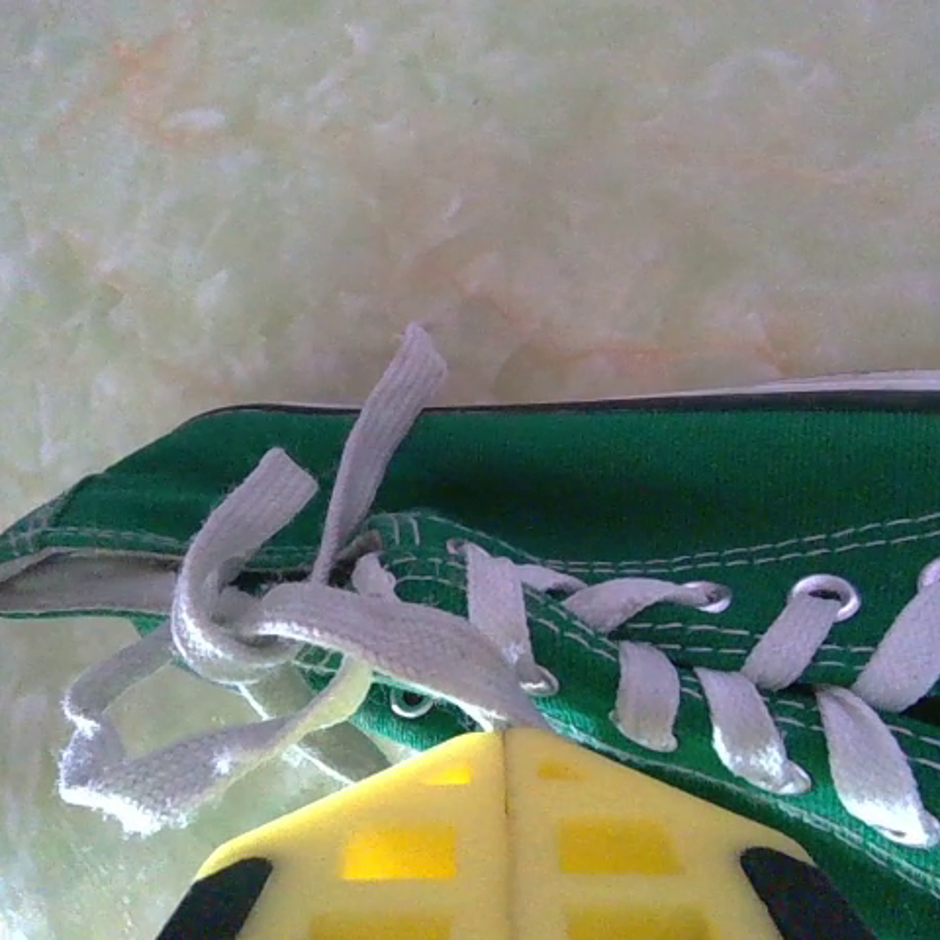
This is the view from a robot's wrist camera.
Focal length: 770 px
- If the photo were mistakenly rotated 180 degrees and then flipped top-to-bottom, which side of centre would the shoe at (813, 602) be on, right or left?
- Left
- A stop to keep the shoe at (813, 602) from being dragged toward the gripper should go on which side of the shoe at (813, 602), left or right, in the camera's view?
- Left
